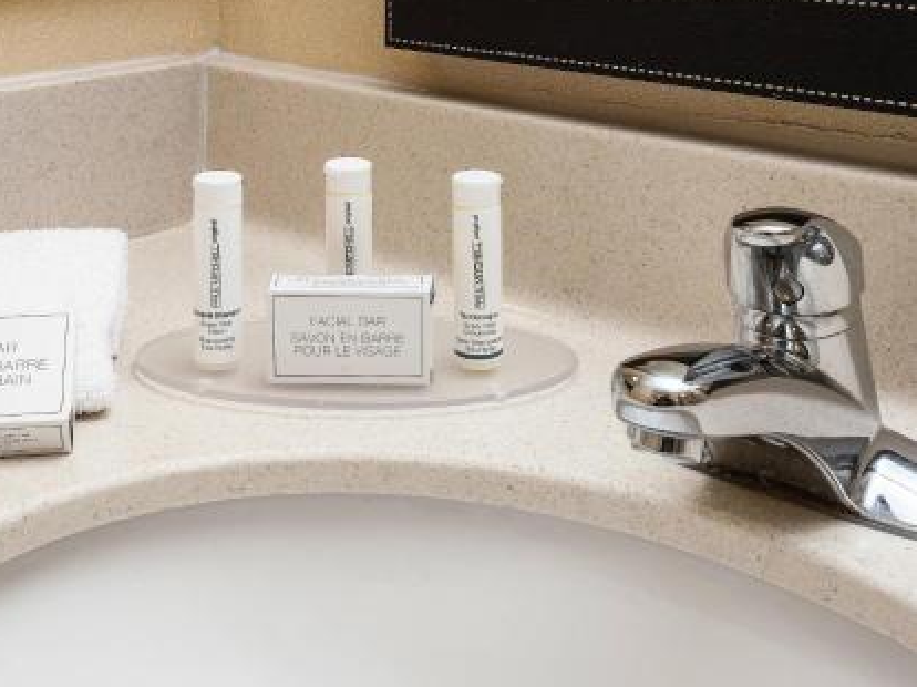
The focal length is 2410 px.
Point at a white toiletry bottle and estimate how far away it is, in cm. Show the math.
Location: (477, 269)
Edge pixels: (475, 171), (479, 368)
Size in the image = √((479 − 475)² + (368 − 171)²) = 197 px
Real size ≈ 9.3 cm
Depth = focal length × real size / size in the image = 2410 × 9.3 / 197 = 113.8 cm
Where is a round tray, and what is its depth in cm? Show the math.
Location: (444, 388)
Edge pixels: (134, 371), (572, 371)
Size in the image = 572 − 134 = 438 px
Real size ≈ 20.9 cm
Depth = focal length × real size / size in the image = 2410 × 20.9 / 438 = 115.0 cm
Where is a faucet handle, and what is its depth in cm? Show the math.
Location: (794, 264)
Edge pixels: (729, 249), (862, 278)
Size in the image = √((862 − 729)² + (278 − 249)²) = 136 px
Real size ≈ 5.5 cm
Depth = focal length × real size / size in the image = 2410 × 5.5 / 136 = 97.5 cm
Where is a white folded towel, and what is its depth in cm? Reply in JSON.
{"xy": [9, 293], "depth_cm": 114.2}
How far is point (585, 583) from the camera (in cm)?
106.9
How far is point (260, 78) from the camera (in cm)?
137.2
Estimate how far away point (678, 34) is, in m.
1.151
